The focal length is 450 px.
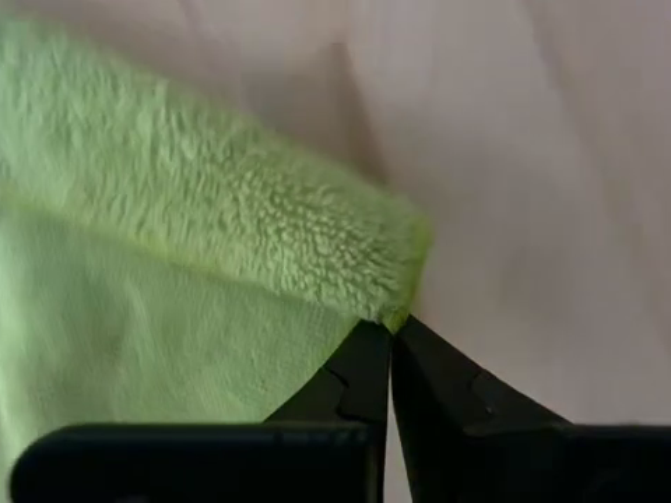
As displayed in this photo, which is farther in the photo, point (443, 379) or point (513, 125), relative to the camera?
point (513, 125)

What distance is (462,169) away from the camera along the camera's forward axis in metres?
0.132

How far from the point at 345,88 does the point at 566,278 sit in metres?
0.087

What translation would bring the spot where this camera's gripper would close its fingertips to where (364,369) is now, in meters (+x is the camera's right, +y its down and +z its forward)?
(-0.010, -0.001, -0.036)

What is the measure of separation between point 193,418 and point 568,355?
115 millimetres

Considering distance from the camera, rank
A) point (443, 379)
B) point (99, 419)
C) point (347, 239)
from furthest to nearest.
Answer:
point (99, 419) > point (347, 239) > point (443, 379)

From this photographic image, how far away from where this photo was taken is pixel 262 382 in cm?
13.1

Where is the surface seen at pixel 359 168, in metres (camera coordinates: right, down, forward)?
(0.007, -0.024, 0.133)

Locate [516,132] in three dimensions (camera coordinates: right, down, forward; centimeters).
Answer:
(5.3, -3.5, 13.1)

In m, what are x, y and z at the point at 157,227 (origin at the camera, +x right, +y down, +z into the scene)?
(-0.049, -0.007, 0.125)

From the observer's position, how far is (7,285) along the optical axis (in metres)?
0.133

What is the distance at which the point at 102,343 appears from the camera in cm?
13.4

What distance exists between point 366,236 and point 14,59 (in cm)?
10.4

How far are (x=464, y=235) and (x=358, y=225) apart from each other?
0.039 metres

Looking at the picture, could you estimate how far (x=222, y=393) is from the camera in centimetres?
13.3

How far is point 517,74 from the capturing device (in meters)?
0.130

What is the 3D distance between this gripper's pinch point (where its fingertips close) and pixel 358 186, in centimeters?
3.8

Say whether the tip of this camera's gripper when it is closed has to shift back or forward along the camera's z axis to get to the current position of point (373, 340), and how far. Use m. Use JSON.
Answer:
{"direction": "back", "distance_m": 0.023}

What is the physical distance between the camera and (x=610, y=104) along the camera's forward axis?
0.130 meters

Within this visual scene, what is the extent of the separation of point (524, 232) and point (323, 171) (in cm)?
6.4

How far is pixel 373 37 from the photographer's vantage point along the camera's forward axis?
0.130 m

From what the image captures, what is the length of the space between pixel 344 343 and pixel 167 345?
0.071m

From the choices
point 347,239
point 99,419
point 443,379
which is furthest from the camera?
point 99,419

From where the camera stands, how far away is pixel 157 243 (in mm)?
127

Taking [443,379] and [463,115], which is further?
[463,115]

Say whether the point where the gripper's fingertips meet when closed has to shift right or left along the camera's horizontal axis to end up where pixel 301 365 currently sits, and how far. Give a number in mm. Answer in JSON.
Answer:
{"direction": "left", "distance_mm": 24}

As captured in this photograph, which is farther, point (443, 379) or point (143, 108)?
point (143, 108)
